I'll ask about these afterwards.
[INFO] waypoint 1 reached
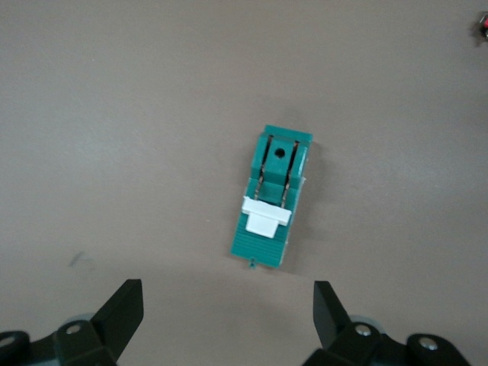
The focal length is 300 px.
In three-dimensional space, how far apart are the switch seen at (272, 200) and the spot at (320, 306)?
13 cm.

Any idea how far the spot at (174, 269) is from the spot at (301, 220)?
13 cm.

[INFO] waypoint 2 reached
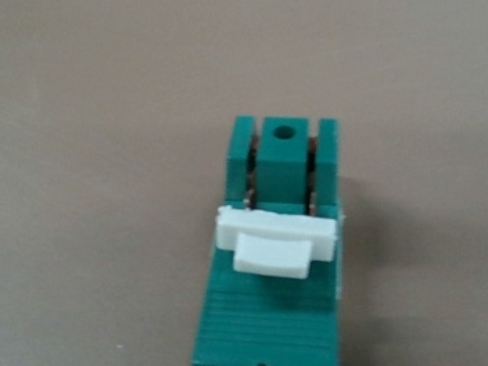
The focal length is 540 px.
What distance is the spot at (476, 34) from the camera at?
35 cm.

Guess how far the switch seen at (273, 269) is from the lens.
16 cm.

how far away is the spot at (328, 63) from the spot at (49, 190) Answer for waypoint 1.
32 cm.

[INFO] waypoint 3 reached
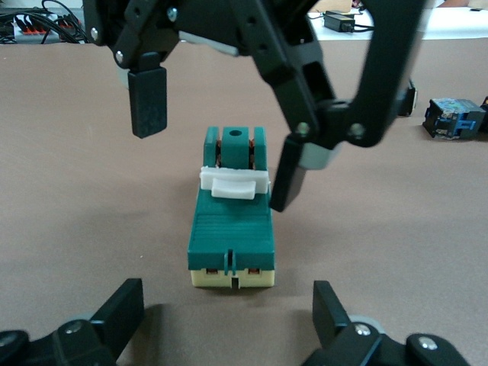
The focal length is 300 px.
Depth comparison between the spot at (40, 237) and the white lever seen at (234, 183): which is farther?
The spot at (40, 237).

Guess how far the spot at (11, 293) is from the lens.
16 cm.

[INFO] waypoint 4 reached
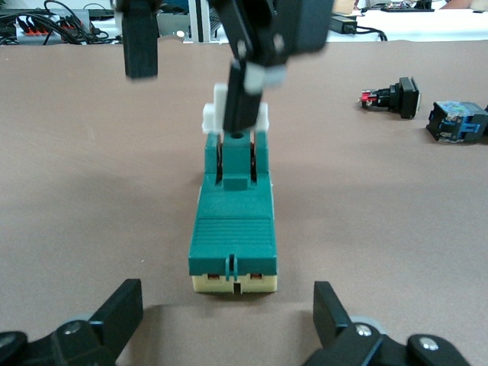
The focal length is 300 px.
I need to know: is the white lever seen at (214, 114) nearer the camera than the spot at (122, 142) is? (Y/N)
Y.

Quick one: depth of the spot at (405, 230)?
19 cm.

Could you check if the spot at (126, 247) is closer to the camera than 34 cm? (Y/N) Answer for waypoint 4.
Y.

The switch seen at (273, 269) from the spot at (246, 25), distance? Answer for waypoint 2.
26 cm.

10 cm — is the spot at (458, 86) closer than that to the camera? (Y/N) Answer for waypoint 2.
N.

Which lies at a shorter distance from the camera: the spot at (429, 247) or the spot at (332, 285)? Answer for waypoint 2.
The spot at (332, 285).

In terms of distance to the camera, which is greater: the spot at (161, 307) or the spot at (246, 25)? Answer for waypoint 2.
The spot at (246, 25).

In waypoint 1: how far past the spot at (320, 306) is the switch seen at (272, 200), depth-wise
12 cm.

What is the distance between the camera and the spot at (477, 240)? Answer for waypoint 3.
19 cm.

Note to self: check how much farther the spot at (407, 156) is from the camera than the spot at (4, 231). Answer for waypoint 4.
8 cm.

